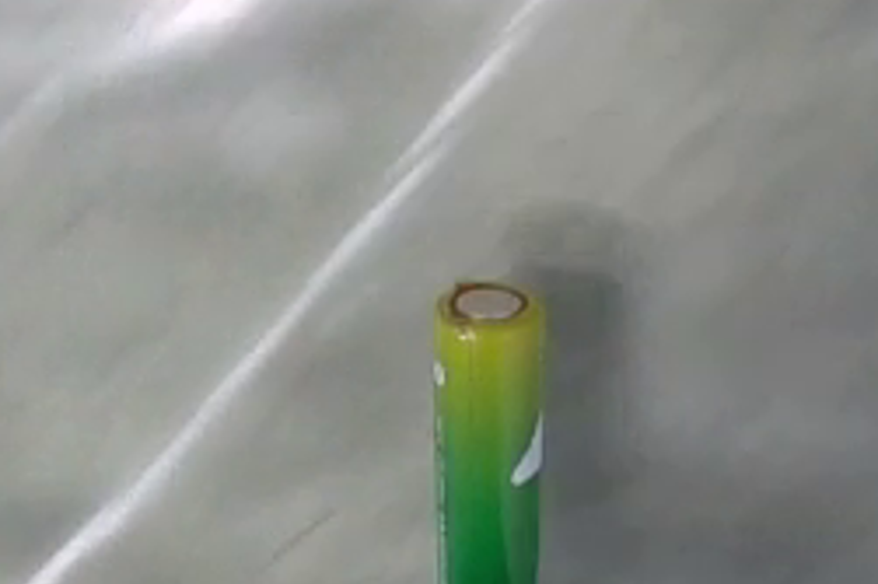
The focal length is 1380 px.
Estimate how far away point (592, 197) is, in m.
0.130
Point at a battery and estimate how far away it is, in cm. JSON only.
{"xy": [491, 330], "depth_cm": 12.1}
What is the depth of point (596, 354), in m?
0.140
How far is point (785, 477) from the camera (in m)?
0.146
